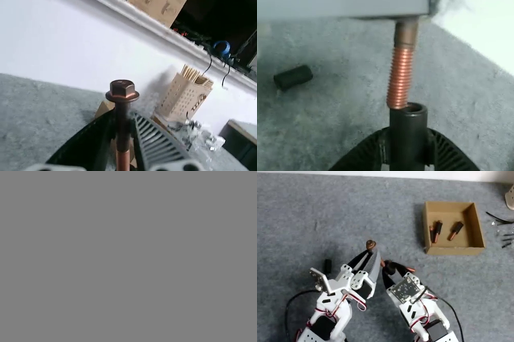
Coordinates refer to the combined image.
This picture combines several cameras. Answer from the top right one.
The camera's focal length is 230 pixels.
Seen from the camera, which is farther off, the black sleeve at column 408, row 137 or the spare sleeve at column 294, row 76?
the spare sleeve
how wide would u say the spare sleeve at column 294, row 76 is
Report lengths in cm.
1.8 centimeters
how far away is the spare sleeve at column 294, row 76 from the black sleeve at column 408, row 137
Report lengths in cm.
17.9 centimeters
